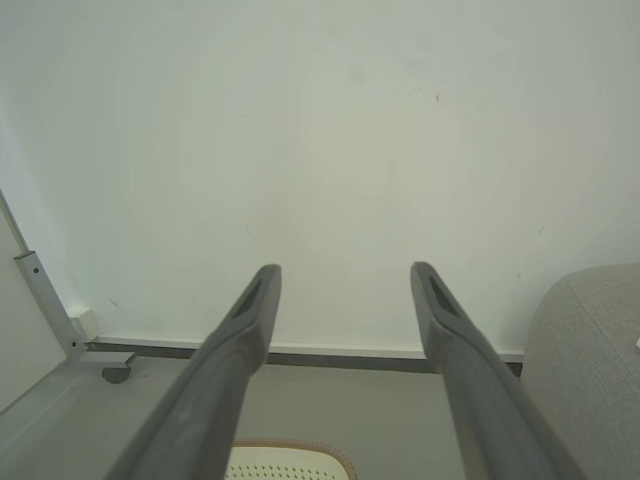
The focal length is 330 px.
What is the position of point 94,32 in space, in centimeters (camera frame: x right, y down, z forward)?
(-41.3, -38.1, 65.6)

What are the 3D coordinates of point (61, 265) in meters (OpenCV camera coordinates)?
(-0.666, 0.068, 0.901)

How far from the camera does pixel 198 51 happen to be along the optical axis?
0.609m

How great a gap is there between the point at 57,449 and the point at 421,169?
3.051 ft

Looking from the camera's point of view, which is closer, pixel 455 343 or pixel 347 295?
pixel 455 343

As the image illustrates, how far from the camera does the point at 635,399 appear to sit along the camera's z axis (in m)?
0.244

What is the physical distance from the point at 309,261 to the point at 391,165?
0.256 meters

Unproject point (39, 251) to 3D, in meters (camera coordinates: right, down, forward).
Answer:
(-0.682, 0.029, 0.852)

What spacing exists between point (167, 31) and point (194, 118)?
5.69 inches

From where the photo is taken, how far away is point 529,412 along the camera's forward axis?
56 millimetres

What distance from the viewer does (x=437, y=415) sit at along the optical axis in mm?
587

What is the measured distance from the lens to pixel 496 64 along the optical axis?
18.60 inches

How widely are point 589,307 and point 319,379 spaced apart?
0.561m

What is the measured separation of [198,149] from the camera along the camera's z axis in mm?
674

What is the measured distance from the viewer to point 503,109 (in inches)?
19.19

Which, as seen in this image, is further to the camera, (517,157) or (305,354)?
(305,354)

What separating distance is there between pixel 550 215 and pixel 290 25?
0.528 metres

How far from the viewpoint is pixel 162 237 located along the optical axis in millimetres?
773

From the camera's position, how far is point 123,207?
776mm

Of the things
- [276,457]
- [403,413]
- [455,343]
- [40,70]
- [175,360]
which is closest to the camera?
[455,343]

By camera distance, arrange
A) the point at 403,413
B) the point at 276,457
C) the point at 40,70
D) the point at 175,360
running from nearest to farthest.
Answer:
the point at 276,457
the point at 403,413
the point at 40,70
the point at 175,360

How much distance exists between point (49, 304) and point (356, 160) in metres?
0.796
